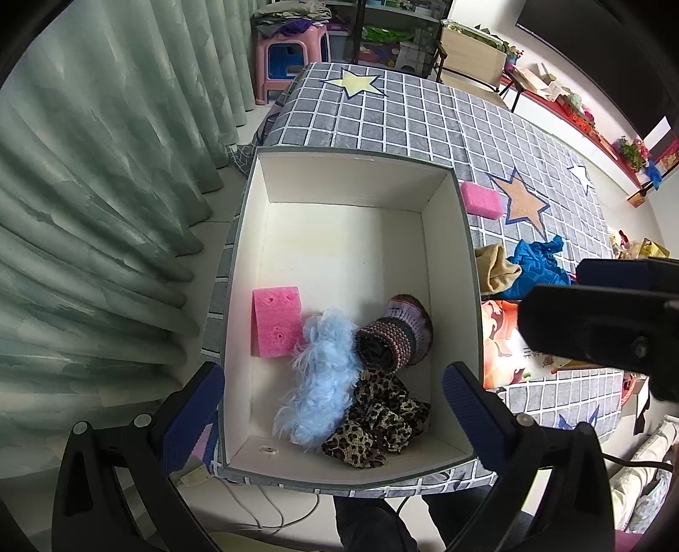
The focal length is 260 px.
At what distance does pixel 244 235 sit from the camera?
206mm

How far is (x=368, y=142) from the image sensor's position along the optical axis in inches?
13.53

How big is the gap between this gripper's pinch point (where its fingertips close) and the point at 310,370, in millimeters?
97

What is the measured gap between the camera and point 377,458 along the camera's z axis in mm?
186

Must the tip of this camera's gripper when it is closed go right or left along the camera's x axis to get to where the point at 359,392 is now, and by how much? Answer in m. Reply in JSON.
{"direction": "right", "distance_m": 0.026}

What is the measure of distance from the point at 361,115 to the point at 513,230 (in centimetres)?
30.4

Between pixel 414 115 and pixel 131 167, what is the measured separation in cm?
59.5

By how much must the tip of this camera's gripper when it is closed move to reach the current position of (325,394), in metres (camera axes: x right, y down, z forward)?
(-0.007, 0.057, 0.086)

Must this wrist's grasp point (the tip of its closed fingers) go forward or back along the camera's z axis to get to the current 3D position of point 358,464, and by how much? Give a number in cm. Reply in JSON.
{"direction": "forward", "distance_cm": 4.5}

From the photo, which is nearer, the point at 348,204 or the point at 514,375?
the point at 514,375

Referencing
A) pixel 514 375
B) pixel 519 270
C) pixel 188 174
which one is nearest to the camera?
pixel 514 375

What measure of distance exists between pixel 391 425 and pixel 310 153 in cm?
25.8

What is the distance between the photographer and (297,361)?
224mm

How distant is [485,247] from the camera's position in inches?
10.19

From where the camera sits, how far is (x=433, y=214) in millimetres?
276

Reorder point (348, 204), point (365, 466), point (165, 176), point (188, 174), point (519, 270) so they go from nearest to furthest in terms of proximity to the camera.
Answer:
point (365, 466), point (519, 270), point (348, 204), point (165, 176), point (188, 174)

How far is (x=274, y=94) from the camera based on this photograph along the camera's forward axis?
3.405ft

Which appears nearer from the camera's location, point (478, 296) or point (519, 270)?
point (478, 296)

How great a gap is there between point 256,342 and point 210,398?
0.540 feet

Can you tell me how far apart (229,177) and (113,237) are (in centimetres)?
62.2

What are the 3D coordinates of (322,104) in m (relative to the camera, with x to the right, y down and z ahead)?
(-0.018, -0.310, 0.358)

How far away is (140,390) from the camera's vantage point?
51.1 cm

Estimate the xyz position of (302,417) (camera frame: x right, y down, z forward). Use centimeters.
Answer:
(-2.6, 10.9, 20.4)

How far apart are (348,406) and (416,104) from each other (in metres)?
0.51

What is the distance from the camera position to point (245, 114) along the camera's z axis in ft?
3.45

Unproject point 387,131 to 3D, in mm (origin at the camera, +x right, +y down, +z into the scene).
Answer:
(86, -251, 354)

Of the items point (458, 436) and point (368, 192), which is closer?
point (458, 436)
